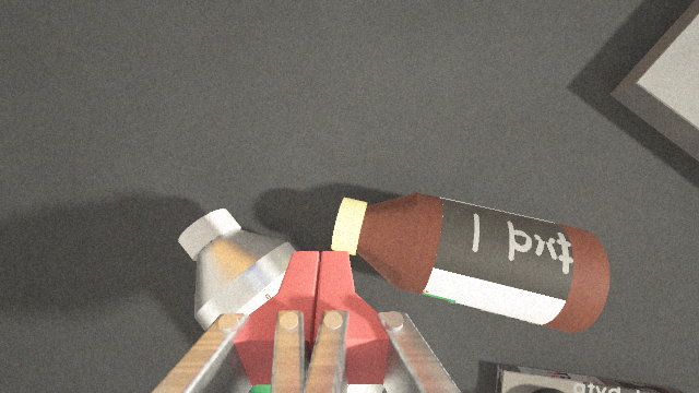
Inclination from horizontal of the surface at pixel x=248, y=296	20°
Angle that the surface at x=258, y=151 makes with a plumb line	90°
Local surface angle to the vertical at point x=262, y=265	45°
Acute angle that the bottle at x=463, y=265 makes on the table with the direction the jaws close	14°
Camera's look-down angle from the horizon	84°
